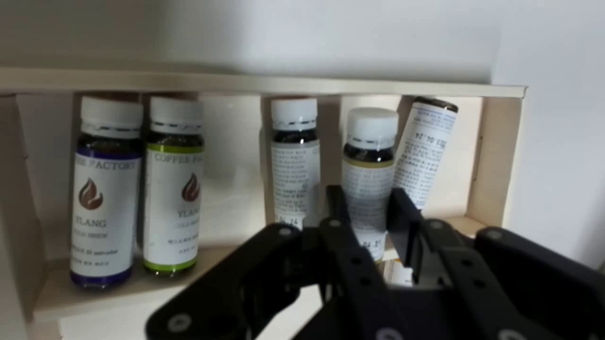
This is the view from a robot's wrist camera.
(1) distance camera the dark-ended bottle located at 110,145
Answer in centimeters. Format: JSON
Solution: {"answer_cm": 13.3}
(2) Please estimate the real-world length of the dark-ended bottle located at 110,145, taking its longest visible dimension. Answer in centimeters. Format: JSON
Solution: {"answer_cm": 7.8}
